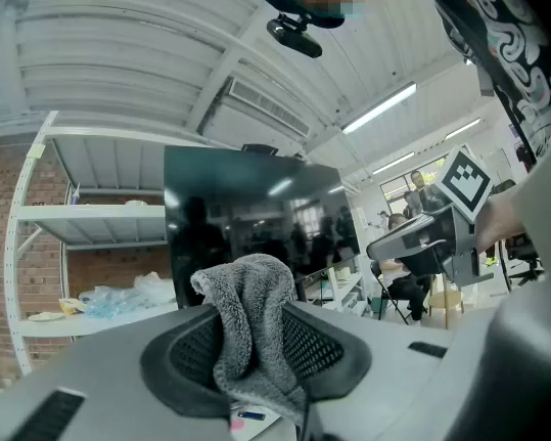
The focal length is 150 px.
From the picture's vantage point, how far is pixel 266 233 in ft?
2.327

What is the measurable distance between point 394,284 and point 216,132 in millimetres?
2666

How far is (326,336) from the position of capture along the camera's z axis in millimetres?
67

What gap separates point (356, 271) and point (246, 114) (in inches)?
103.51

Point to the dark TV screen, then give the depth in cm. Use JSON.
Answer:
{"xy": [249, 223], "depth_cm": 67.5}

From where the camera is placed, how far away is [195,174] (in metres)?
0.589

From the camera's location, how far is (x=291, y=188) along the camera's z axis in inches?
34.70

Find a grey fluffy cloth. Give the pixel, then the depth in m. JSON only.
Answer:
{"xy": [253, 320], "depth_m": 0.100}

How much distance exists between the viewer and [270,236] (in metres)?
0.717

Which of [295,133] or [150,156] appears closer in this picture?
[150,156]

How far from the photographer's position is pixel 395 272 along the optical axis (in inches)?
56.36

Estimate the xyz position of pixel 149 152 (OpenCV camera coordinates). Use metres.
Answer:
(-0.709, -0.405, 0.688)

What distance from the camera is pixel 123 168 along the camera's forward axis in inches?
27.55

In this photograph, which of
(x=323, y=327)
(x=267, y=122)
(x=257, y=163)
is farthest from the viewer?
(x=267, y=122)

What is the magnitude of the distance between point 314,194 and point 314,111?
1849 mm

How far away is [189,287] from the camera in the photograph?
0.470m

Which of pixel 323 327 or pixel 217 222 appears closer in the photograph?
pixel 323 327

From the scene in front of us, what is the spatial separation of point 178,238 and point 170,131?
1.567 m

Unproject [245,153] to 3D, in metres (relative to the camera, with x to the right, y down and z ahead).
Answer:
(-0.149, -0.350, 0.769)
